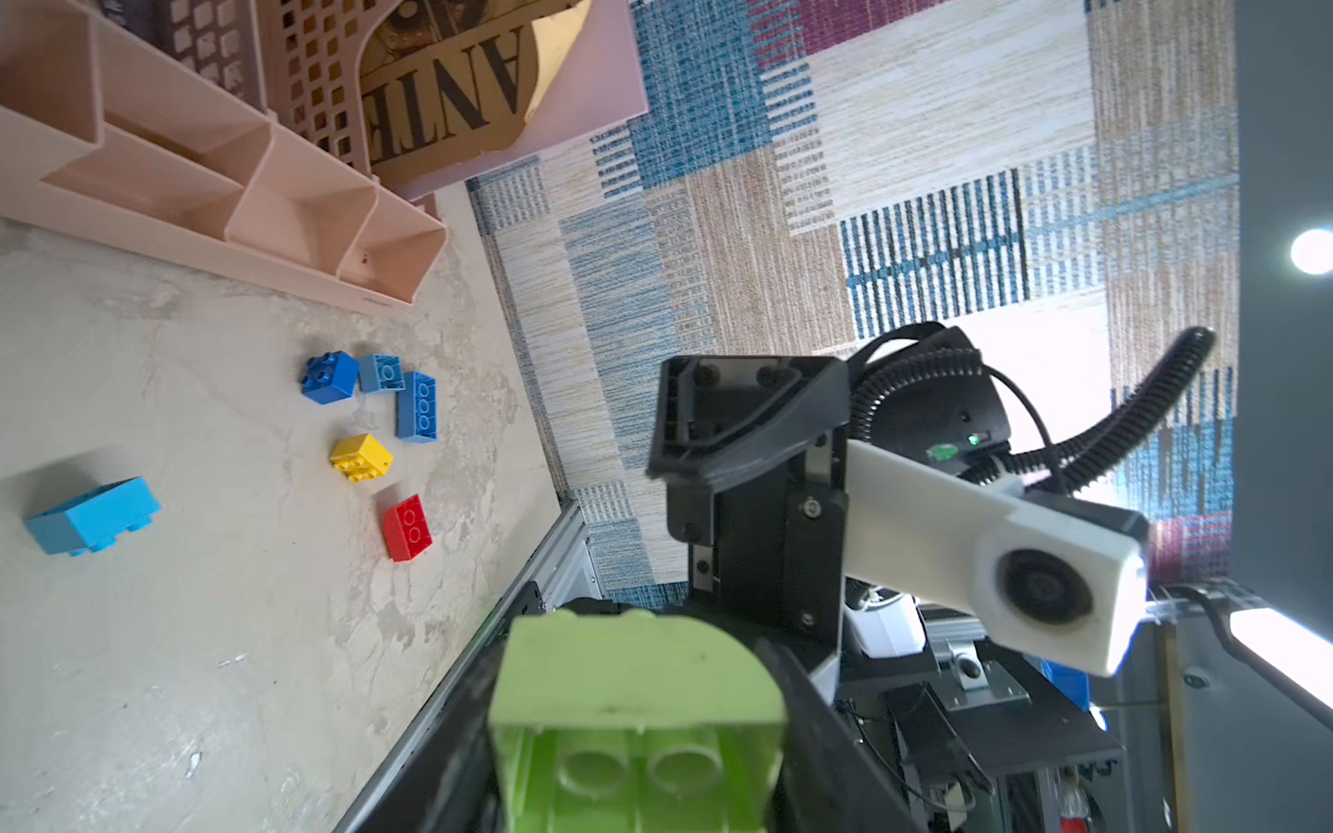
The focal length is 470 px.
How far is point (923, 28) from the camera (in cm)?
56.6
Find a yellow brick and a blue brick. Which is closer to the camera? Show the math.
Yellow brick: at (358, 458), depth ≈ 37.7 cm
Blue brick: at (418, 397), depth ≈ 46.3 cm
Depths: 37.7 < 46.3
Closer: yellow brick
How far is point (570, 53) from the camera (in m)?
0.347
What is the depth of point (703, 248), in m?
0.679
